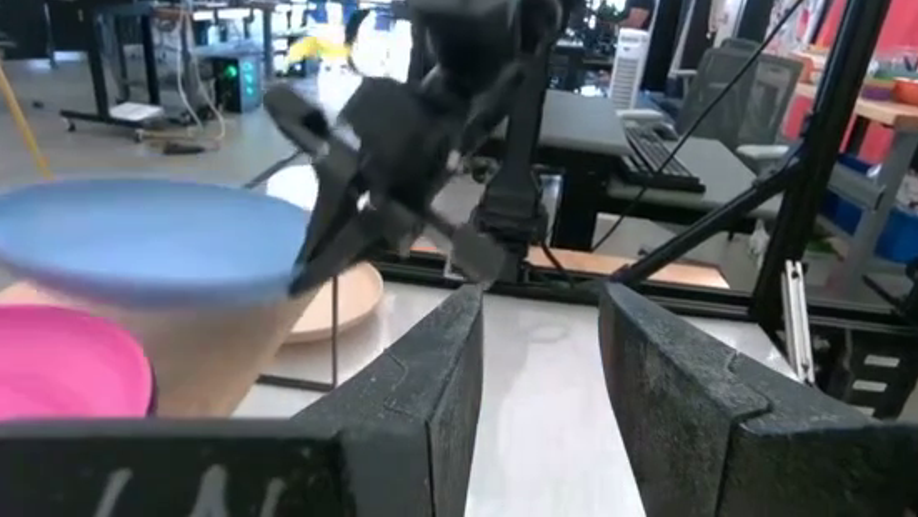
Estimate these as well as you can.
Could you tell me how far to the left or right the light pink plate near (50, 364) is from the fingers? Tell me briefly. -> For the light pink plate: 8.7 inches left.
Along the approach axis, how far is the light pink plate ahead of the jaws? Tell me briefly. -> Approximately 4.6 inches.
What vertical correction in the tool frame aligns the tool tip with the light pink plate? Tell me briefly. -> About 3.7 inches down.
